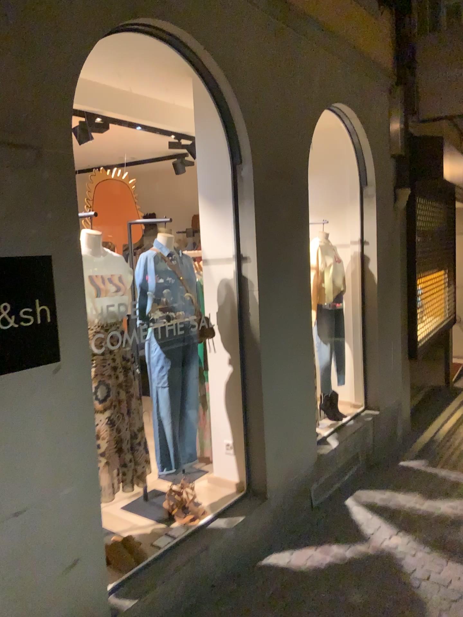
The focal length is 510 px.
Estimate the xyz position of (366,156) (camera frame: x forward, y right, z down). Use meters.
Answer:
(4.42, 1.17, -1.25)

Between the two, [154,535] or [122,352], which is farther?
[154,535]

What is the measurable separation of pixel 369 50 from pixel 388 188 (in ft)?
3.92

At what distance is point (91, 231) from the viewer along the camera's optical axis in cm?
239

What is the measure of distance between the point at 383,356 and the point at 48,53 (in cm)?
384

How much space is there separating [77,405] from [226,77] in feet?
6.21

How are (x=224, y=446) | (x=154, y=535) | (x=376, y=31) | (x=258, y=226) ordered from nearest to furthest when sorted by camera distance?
1. (x=154, y=535)
2. (x=258, y=226)
3. (x=224, y=446)
4. (x=376, y=31)

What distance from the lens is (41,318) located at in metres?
1.85

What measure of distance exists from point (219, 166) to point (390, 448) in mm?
3218

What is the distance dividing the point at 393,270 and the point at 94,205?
3.09 metres

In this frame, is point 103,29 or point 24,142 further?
point 103,29

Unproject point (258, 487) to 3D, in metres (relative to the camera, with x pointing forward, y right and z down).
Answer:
(3.21, 0.17, 1.16)

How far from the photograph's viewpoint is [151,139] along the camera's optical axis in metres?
3.87

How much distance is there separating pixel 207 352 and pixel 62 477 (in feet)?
4.61

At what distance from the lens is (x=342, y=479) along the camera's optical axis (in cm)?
409

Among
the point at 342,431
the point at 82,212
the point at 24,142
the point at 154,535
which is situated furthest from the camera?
the point at 342,431

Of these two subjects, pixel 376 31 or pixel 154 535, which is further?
pixel 376 31

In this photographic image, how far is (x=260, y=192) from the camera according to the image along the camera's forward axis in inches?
122

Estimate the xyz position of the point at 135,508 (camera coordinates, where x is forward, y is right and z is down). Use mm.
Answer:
(2963, -550, 1193)

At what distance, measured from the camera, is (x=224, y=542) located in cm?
286

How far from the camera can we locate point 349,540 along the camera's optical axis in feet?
10.5

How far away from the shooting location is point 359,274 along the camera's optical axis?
4746 mm

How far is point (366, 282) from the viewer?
4.72 metres
